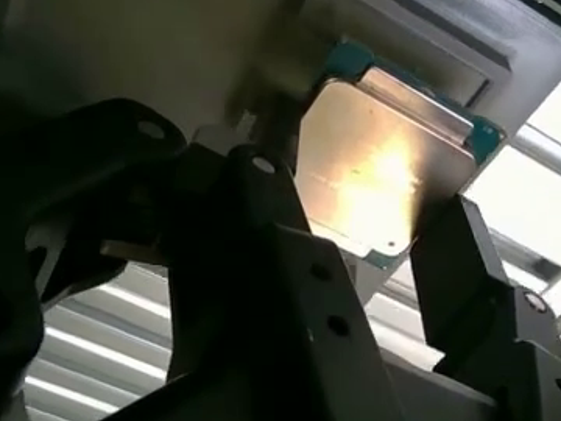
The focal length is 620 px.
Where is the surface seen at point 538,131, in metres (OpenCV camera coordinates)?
(0.082, -0.025, 0.187)

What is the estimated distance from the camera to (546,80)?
16.8cm

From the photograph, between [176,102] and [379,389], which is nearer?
[379,389]

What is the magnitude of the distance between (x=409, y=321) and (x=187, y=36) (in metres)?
0.141

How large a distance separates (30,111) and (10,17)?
0.099 feet

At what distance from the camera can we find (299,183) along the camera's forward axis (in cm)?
14.2

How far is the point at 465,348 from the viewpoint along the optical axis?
0.122m

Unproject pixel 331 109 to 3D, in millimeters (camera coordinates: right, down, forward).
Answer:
(11, -22, 134)

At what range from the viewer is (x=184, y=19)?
173mm

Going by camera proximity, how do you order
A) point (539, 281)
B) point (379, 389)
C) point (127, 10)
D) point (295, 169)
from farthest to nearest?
point (539, 281)
point (127, 10)
point (295, 169)
point (379, 389)

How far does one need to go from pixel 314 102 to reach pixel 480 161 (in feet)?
0.138

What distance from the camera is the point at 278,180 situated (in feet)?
0.361

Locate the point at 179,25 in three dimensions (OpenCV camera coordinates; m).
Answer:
(-0.028, -0.052, 0.175)

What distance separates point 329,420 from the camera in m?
0.063

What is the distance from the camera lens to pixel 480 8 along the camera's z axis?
15.8cm

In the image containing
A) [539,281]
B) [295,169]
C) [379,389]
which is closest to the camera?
[379,389]

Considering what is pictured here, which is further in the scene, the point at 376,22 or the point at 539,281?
the point at 539,281

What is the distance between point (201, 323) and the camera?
0.097 meters

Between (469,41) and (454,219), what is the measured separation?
51 millimetres

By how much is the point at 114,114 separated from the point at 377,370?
0.063 m

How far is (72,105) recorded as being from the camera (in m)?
0.195

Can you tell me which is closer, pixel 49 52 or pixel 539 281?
pixel 49 52

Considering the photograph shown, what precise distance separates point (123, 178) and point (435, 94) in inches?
2.80
